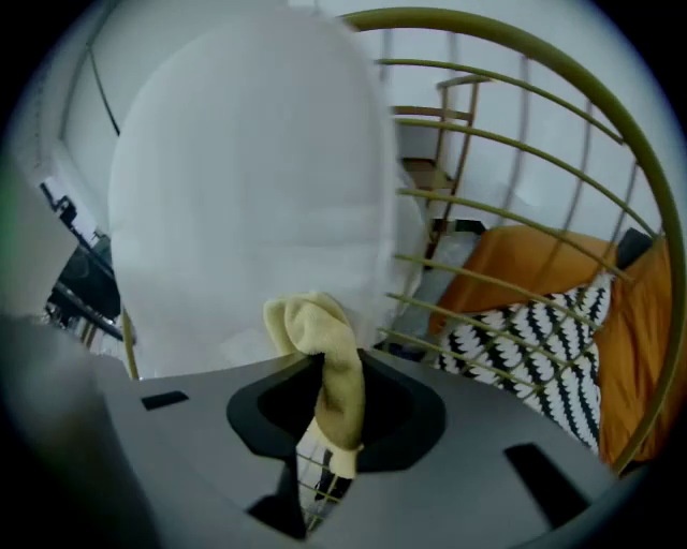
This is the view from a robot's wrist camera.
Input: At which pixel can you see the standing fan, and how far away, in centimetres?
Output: can't see any standing fan
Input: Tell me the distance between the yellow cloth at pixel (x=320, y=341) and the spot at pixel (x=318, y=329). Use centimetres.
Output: 0.7cm
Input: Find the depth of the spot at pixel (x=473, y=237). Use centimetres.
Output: 88.4cm
